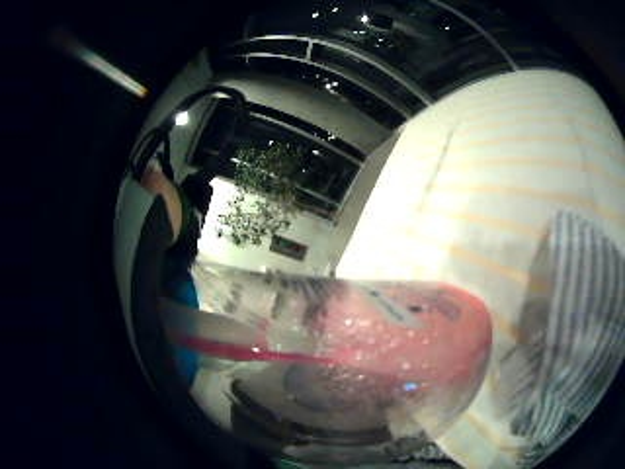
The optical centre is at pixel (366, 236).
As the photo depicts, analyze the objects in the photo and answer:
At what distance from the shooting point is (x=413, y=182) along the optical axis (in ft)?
1.430

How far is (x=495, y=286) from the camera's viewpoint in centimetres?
17.5

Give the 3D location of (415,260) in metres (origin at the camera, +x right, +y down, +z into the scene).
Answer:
(0.107, 0.054, 0.343)

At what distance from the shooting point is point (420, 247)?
1.109 feet

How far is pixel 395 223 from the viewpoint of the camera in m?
0.453

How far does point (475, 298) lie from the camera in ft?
0.593

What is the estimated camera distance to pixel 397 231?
1.423 feet

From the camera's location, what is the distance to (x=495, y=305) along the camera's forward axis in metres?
0.165

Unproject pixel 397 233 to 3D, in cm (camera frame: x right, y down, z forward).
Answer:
(8.4, -0.8, 43.1)

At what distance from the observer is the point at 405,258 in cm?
37.2

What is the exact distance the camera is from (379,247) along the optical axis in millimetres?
489
